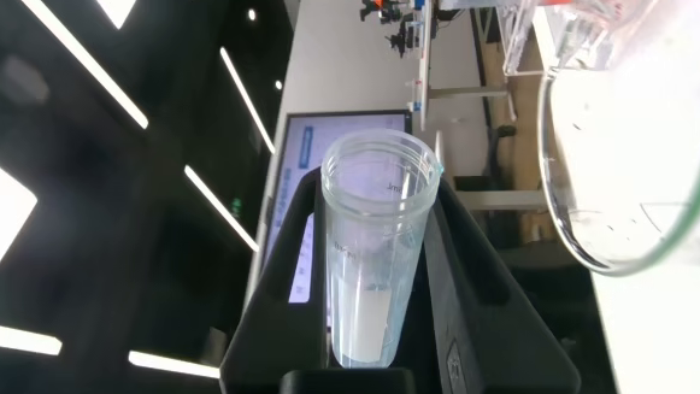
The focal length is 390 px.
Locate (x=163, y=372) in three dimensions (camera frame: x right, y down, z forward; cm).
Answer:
(-208.1, 195.9, 423.3)

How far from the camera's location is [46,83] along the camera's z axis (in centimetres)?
308.3

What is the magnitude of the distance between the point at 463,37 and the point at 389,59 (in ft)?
3.161

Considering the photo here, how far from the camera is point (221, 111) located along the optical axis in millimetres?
4859

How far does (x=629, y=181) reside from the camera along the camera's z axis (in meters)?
0.261

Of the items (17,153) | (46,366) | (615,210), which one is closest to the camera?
(615,210)

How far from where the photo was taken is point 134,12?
3.749 meters

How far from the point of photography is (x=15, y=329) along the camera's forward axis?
9.742 feet

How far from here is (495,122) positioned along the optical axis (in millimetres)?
3565

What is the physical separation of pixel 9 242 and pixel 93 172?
2.845 ft

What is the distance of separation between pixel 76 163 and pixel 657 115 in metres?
4.052

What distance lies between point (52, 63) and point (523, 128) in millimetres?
3782

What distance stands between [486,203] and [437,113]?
2.487 metres

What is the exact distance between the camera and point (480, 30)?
4122 millimetres

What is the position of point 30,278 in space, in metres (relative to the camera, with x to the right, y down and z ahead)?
(-2.596, 0.666, 3.047)

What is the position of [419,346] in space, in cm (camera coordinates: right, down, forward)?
(14.1, 30.1, 78.7)

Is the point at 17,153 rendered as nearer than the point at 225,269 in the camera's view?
Yes

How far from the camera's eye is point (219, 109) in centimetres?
483.7

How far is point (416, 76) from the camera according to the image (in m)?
3.901

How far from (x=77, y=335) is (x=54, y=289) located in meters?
0.499

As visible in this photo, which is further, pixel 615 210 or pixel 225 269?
pixel 225 269

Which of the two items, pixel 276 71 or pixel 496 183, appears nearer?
pixel 496 183

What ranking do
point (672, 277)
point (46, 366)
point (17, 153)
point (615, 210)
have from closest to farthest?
1. point (672, 277)
2. point (615, 210)
3. point (17, 153)
4. point (46, 366)
